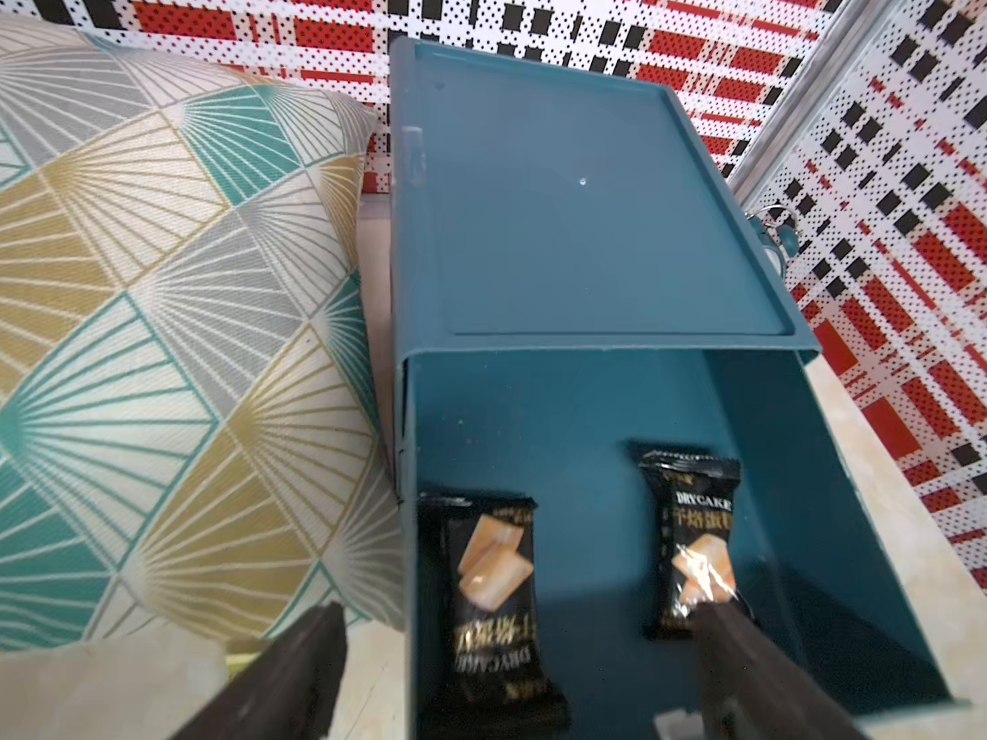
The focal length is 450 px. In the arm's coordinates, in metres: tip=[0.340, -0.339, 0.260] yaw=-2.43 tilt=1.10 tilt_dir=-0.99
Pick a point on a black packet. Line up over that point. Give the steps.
Black packet: at (497, 699)
Going straight down, the gripper lands at: (462, 660)
Error right in the picture ≈ 0.014 m
Error up in the picture ≈ -0.010 m
Picture right, in the arm's axes = (cos(yaw), sin(yaw)) = (cos(-2.43), sin(-2.43)) = (-0.757, -0.653)
Picture up, in the arm's axes = (-sin(yaw), cos(yaw)) = (0.653, -0.757)
Move = error right · picture right + error up · picture up = 0.014 · (-0.757, -0.653) + (-0.010) · (0.653, -0.757) = (-0.017, -0.002) m
Target = tip + move = (0.340, -0.339) + (-0.017, -0.002) = (0.323, -0.341) m
Distance to move = √((-0.017)² + (-0.002)²) = 0.017 m
Lined up before the move (within 0.02 m)? 0.017 < 0.02, so yes
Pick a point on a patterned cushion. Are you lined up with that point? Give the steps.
Patterned cushion: at (127, 465)
Going straight down, the gripper lands at: (462, 660)
Error right in the picture ≈ -0.146 m
Error up in the picture ≈ 0.068 m
Picture right, in the arm's axes = (cos(yaw), sin(yaw)) = (cos(-2.43), sin(-2.43)) = (-0.757, -0.653)
Picture up, in the arm's axes = (-sin(yaw), cos(yaw)) = (0.653, -0.757)
Move = error right · picture right + error up · picture up = -0.146 · (-0.757, -0.653) + 0.068 · (0.653, -0.757) = (0.155, 0.044) m
Target = tip + move = (0.340, -0.339) + (0.155, 0.044) = (0.495, -0.295) m
Distance to move = √(0.155² + 0.044²) = 0.161 m
Lined up (within 0.02 m)? 0.161 ≥ 0.02, so no
